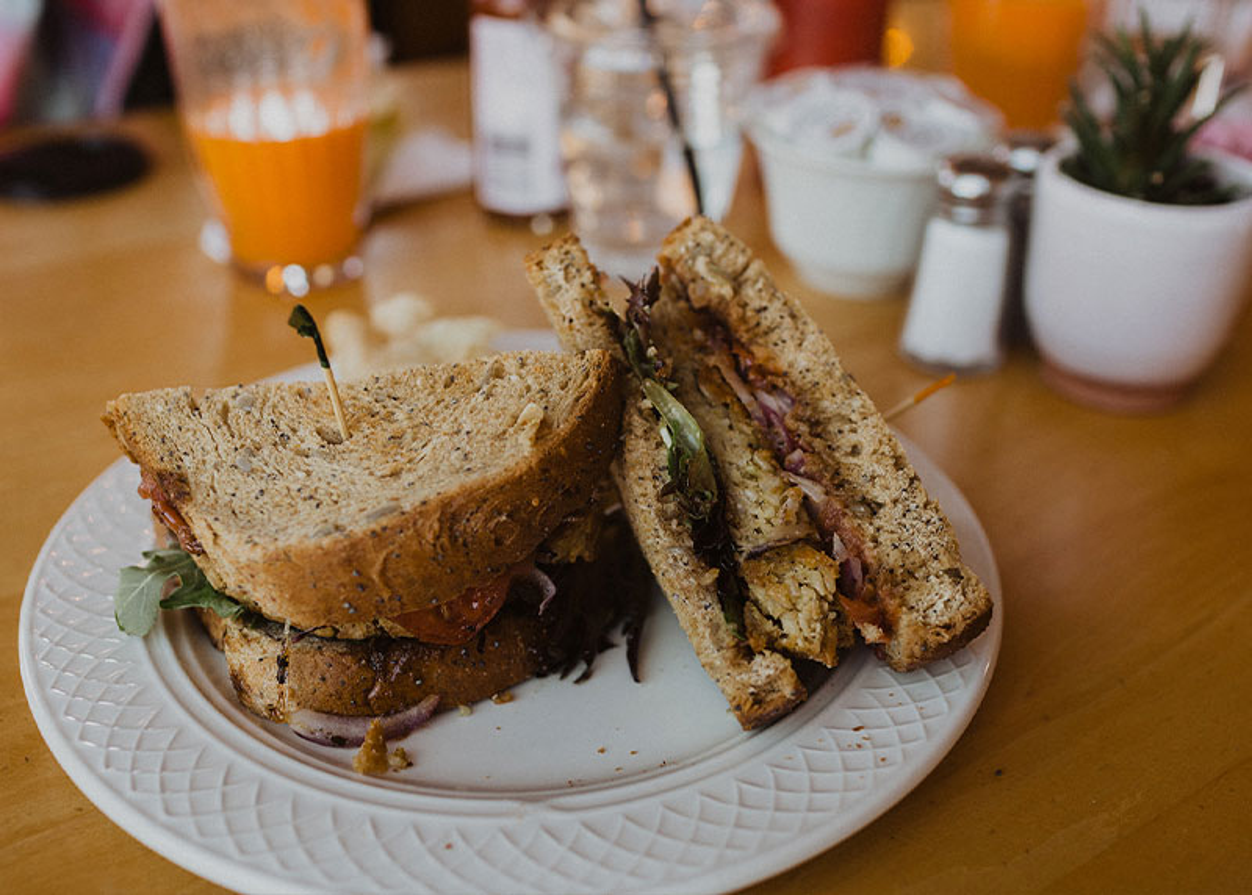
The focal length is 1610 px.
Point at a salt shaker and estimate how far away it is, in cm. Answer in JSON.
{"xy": [963, 269], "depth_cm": 60.2}
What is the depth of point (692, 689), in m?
0.463
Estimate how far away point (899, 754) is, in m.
0.417
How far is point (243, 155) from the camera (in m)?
0.644
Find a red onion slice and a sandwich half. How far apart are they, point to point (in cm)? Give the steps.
Red onion slice: pixel (359, 725), depth ≈ 44.7 cm
Sandwich half: pixel (390, 529), depth ≈ 43.1 cm
Offset in the image plane ≈ 5.6 cm
Depth offset = 44.7 − 43.1 = 1.6 cm
Straight-line distance = √(offset in the image plane² + depth offset²) = √(5.6² + 1.6²) = 5.8 cm
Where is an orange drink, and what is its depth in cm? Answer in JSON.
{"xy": [285, 191], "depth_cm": 65.5}
